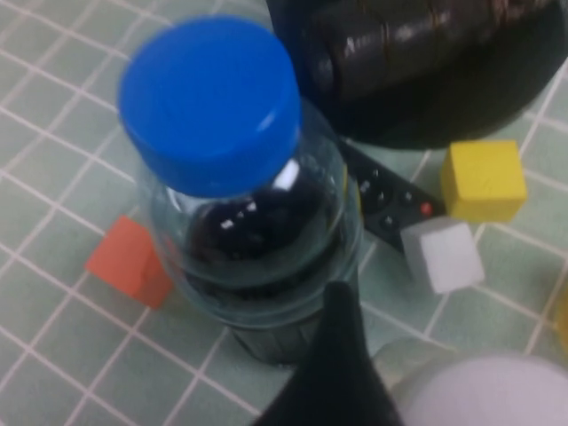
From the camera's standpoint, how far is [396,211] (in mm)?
330

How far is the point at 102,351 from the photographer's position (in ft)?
1.102

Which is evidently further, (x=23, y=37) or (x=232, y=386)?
(x=23, y=37)

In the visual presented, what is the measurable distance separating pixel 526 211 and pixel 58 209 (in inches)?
12.50

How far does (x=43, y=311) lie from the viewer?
0.354 meters

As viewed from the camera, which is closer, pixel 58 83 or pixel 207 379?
pixel 207 379

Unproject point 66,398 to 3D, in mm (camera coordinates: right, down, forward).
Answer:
(-129, 104, 325)

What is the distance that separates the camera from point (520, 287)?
0.320m

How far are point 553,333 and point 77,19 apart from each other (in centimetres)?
43.7

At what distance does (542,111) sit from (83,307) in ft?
1.101

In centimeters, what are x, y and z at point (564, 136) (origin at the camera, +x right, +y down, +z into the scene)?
(18.8, -5.9, 36.2)

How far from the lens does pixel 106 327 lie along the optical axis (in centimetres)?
34.3

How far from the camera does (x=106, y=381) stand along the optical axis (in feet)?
1.070

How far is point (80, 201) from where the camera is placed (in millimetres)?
388

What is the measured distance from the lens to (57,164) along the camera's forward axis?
405 mm

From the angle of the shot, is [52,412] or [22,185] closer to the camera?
[52,412]

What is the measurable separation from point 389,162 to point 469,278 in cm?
11.4

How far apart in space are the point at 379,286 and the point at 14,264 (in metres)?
0.247

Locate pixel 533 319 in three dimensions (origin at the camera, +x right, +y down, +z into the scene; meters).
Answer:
(0.144, 0.054, 0.312)

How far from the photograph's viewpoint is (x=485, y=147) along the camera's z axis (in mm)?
308

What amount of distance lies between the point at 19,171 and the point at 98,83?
93mm
